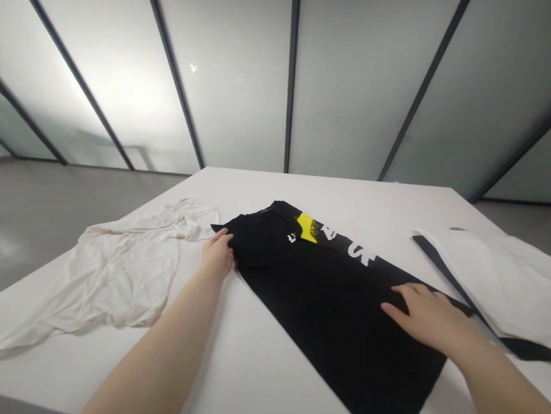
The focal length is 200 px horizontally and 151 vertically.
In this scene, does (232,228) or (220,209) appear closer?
(232,228)

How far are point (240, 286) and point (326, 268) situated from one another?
0.208 m

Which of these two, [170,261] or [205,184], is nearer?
[170,261]

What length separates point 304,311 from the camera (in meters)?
0.396

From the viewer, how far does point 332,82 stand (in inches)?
61.45

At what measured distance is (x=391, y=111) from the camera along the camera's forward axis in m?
1.645

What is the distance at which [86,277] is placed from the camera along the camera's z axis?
0.477 meters

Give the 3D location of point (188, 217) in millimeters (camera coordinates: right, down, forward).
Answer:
(-279, 46, 668)

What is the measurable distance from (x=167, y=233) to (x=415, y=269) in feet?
2.186

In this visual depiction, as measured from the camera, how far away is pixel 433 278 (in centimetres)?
46.1

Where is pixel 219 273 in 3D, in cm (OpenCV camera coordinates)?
(-11.6, 18.4, 43.7)

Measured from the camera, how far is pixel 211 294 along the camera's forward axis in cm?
39.6

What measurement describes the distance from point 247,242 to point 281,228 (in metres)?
0.118

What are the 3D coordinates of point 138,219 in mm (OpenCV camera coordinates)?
(-406, 49, 625)

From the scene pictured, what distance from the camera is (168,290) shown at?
1.471 feet

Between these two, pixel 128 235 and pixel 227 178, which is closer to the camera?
pixel 128 235

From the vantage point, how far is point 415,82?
4.778ft

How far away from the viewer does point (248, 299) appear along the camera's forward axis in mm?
423

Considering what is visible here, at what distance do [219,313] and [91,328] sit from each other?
22.6 cm

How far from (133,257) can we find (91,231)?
0.659 ft

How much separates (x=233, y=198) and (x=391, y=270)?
597 millimetres
